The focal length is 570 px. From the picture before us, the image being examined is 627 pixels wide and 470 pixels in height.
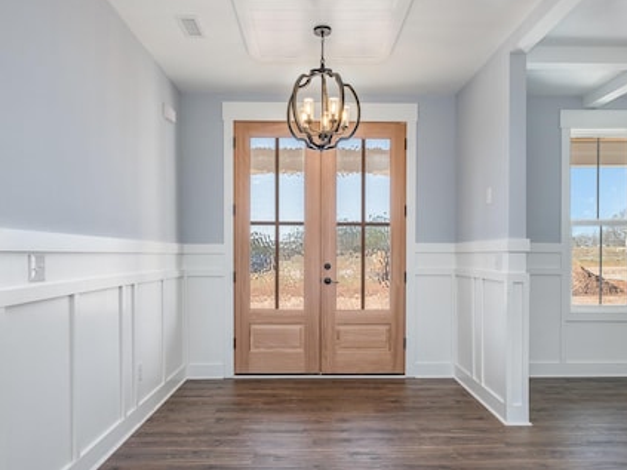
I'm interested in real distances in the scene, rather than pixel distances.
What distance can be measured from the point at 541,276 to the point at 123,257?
11.9ft

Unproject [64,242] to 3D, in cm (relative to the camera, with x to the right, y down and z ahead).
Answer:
(-110, 4, 257)

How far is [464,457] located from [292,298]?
8.08ft

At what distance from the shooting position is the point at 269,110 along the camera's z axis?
205 inches

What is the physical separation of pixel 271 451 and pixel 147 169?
211 cm

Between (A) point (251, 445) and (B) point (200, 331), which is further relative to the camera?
(B) point (200, 331)

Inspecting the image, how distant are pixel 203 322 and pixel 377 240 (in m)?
1.73

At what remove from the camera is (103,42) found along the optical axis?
3.23 m

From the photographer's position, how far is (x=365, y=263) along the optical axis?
5207mm

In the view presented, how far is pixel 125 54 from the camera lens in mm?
3631

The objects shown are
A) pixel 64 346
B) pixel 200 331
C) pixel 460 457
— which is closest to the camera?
pixel 64 346

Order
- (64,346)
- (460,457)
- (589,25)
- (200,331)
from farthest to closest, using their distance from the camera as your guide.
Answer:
(200,331), (589,25), (460,457), (64,346)

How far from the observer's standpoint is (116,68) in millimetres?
3452

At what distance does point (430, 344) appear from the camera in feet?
16.9

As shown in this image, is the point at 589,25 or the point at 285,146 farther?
the point at 285,146

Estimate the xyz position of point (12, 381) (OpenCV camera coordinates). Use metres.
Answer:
(-1.10, 0.54, 2.12)

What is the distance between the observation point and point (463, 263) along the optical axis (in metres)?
4.90

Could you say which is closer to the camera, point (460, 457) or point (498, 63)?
point (460, 457)

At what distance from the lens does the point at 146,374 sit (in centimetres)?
388

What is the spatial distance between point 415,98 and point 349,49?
1.41 metres

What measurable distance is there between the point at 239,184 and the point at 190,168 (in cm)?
45

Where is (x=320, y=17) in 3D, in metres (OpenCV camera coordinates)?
(0.05, -1.28, 3.47)

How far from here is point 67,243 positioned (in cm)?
260
